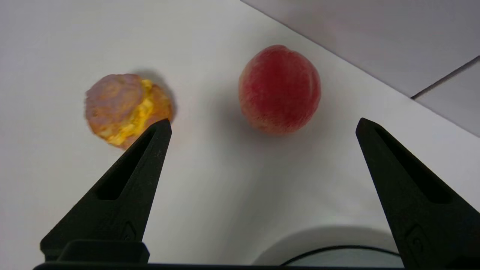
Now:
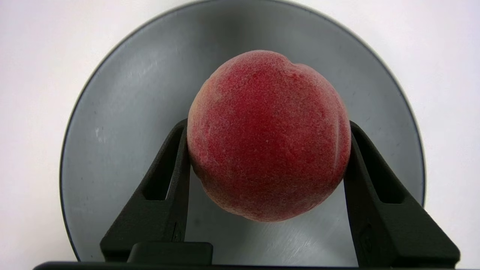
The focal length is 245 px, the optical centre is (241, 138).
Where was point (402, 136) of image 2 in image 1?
out of view
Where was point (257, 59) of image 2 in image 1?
moved
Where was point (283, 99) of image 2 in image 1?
moved
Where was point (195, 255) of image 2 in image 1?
on the gripper
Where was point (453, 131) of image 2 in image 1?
out of view
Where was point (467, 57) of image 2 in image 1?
out of view
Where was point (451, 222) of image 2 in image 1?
out of view
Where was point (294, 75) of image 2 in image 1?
moved
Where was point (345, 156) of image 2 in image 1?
on the gripper
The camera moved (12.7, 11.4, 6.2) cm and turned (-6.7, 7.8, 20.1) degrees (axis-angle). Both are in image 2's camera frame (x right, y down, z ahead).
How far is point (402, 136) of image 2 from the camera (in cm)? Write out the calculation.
Match in image 1: out of view, so can't triangulate
Depth by eye: about 16.1 cm
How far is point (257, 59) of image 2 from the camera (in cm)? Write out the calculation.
Match in image 1: it moved, so can't triangulate
Depth by eye: about 9.9 cm
